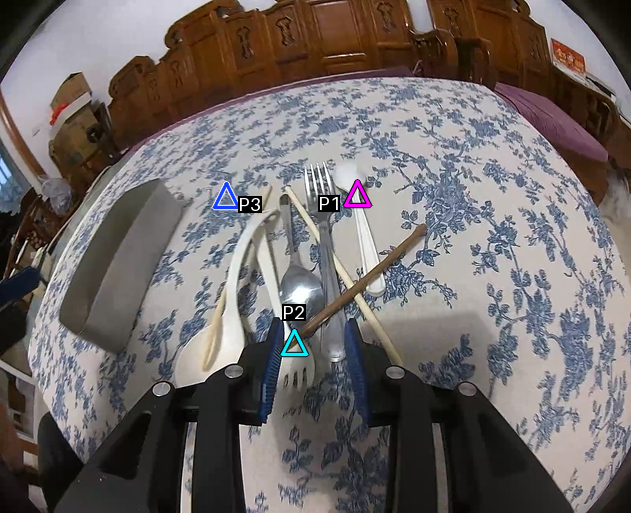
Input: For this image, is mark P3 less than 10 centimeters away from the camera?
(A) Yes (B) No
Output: (B) No
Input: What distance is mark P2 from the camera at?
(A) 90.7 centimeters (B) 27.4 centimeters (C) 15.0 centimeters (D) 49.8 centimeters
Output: (C) 15.0 centimeters
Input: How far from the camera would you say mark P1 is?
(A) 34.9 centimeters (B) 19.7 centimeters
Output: (B) 19.7 centimeters
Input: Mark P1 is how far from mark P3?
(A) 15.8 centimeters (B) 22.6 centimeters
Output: (A) 15.8 centimeters
